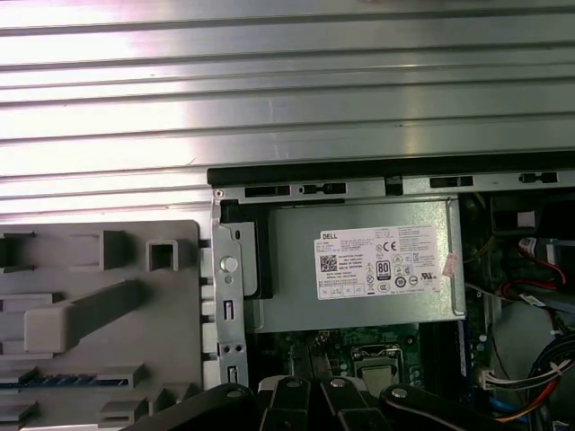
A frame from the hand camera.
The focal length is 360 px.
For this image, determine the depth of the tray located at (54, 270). Approximately 367 mm
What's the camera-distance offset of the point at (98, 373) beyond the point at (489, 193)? Approximately 131 mm
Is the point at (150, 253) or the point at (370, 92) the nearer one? The point at (150, 253)
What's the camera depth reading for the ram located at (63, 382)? Approximately 346 mm
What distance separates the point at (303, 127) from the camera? Approximately 383 mm
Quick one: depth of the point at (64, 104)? Approximately 380 mm
